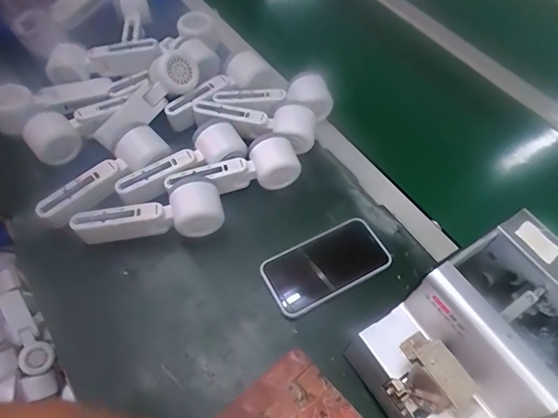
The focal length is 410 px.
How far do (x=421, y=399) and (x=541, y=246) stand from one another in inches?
6.32

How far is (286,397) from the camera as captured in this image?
368mm

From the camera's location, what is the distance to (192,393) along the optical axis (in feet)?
1.30

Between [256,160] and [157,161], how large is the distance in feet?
0.39

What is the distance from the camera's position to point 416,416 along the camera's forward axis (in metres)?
0.34

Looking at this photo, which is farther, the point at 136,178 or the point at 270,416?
the point at 136,178

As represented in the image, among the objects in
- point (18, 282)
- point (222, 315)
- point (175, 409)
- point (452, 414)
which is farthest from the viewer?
point (18, 282)

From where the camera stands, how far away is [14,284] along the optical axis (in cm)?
73.4

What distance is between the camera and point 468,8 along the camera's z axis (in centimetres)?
131.8

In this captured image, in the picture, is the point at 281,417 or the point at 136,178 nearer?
the point at 281,417

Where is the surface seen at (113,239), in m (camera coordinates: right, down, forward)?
(-0.187, 0.034, 0.460)

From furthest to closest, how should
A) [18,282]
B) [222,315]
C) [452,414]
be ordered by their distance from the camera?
[18,282] → [222,315] → [452,414]

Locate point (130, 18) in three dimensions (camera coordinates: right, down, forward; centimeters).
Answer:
(-21.7, -27.8, 59.4)

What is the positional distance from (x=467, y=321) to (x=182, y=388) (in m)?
0.27

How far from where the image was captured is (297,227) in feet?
1.62

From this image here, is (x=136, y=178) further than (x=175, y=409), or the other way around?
(x=136, y=178)

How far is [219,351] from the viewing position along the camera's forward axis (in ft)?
1.38

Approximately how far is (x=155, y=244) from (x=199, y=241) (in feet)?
0.17

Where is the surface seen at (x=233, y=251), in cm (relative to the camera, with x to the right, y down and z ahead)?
(-5.4, 5.0, 48.1)

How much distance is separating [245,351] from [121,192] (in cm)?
22.8

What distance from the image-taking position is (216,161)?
1.614 ft

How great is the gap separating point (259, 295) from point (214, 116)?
0.23 metres

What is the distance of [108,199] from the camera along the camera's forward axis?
48.5 centimetres
